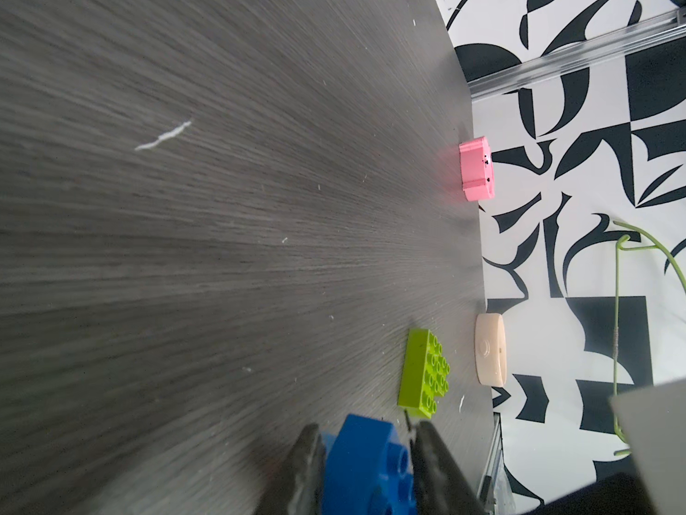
Operator: how far ahead of the gripper tips is the lime-green brick near (424,379) along its axis
Give it in millimeters. Roughly is fine. Use a full sentence.
Robot: For the fingertips to be even with the lime-green brick near (424,379), the arm must advance 126 mm.
Operator: From the wrist camera, does the lime-green brick near (424,379) show up left or right of the gripper? Use a full sentence.
Robot: The side of the gripper that the lime-green brick near (424,379) is on is the right.
